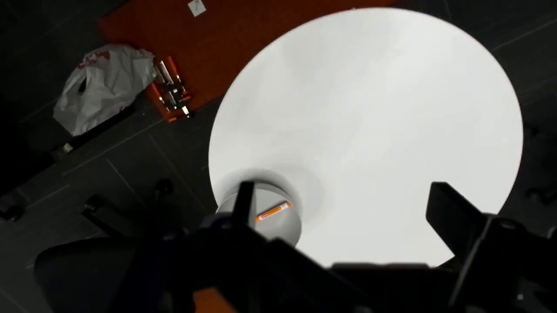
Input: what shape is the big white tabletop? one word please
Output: round
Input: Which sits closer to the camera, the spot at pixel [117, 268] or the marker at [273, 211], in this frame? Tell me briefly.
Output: That's the marker at [273, 211].
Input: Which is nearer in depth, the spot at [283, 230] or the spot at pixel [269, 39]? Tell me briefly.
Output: The spot at [283, 230] is the nearer one.
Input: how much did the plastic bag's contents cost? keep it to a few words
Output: can't tell from the photo
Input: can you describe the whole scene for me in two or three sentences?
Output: a large white tabletop fills much of the view, with a round whitish container near its edge holding an orange and white stick-like item. off to the upper left there's a reddish-brown surface with a crumpled white plastic bag and a cluster of red and silver items beside it. the floor is dark, and black gripper parts show along the bottom.
